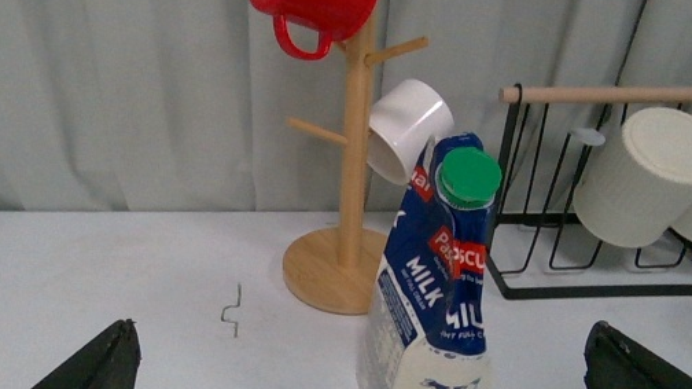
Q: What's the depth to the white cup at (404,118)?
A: 458 millimetres from the camera.
